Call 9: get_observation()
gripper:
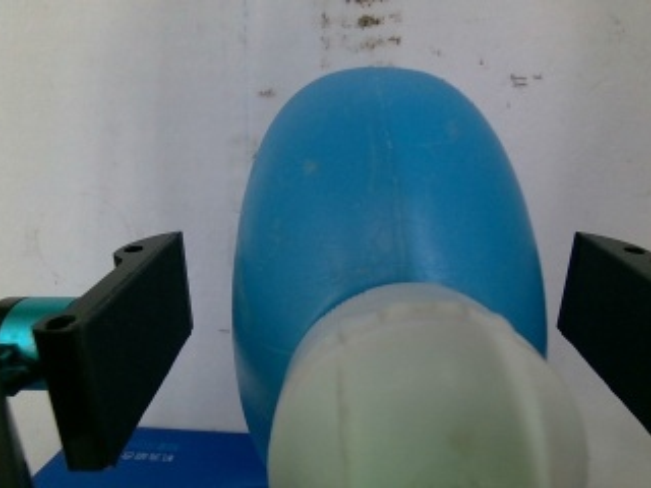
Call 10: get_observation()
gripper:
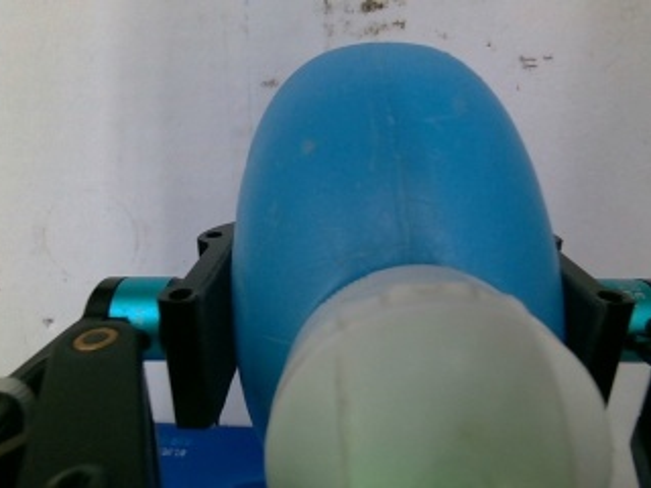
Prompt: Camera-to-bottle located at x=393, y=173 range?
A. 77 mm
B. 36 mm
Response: A

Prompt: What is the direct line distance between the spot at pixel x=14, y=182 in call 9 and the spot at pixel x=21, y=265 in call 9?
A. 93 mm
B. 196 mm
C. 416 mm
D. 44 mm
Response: D

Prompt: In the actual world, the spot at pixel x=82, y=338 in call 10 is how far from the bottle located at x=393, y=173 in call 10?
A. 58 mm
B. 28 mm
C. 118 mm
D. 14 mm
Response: A

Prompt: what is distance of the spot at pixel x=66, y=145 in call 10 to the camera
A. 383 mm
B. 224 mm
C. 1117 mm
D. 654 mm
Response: B

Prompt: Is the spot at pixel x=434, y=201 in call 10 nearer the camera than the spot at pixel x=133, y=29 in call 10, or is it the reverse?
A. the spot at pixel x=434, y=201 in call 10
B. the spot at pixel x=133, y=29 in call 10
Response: A

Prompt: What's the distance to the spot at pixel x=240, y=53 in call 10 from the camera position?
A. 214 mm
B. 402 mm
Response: A

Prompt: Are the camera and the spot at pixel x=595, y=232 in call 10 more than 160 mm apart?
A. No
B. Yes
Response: B

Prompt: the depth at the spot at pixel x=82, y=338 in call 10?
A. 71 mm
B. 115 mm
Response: A

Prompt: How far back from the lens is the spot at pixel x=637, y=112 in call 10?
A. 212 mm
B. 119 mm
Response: A

